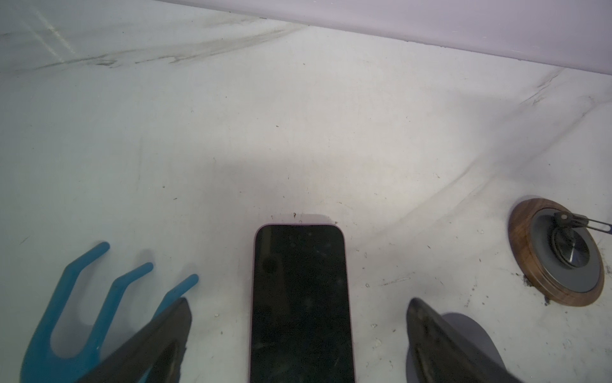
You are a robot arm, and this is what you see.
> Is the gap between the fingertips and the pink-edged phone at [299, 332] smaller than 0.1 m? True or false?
True.
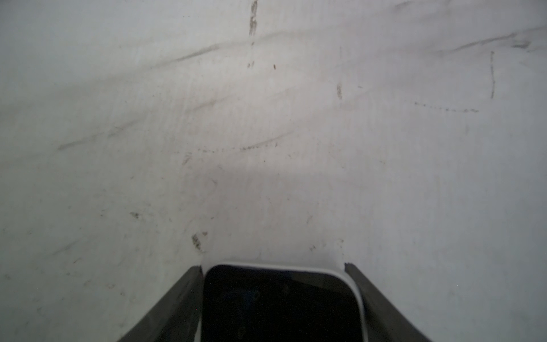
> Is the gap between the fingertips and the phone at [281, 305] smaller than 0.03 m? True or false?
True.
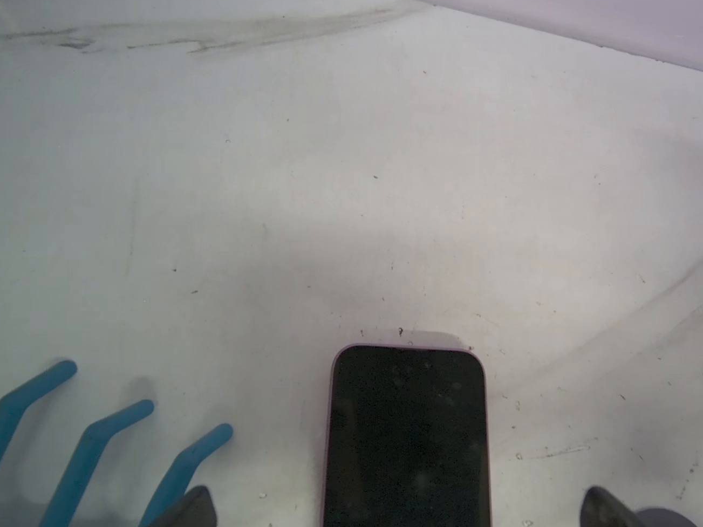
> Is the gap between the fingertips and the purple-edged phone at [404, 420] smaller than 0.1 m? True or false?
True.
